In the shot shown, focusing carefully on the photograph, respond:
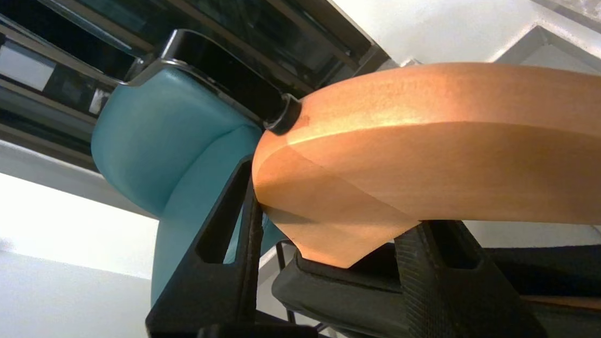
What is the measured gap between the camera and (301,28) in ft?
3.26

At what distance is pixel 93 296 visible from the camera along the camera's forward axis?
131.7cm

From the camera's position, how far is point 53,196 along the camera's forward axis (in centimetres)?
110.2

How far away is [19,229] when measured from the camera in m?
1.17

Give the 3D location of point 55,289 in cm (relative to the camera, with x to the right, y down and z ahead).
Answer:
(-89.6, 44.2, 125.0)

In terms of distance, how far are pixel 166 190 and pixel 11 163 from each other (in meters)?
0.50

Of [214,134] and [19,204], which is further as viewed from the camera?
[19,204]

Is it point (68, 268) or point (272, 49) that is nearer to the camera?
point (272, 49)

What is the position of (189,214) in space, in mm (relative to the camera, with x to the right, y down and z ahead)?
(-274, 111, 855)

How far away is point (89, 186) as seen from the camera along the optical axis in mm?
1168

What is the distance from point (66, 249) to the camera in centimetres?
129.6

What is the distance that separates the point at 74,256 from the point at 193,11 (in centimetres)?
104.8

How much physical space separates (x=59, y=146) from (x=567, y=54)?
155.9cm

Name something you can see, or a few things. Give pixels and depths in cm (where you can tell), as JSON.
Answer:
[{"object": "black garment", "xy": [570, 271]}, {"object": "teal chair", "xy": [165, 140], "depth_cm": 91.3}, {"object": "wooden hanger", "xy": [435, 155]}]

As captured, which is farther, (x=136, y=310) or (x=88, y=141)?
(x=136, y=310)

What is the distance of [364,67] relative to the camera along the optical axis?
1.11m

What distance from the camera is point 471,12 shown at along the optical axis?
0.97 metres

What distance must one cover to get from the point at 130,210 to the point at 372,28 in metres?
0.99
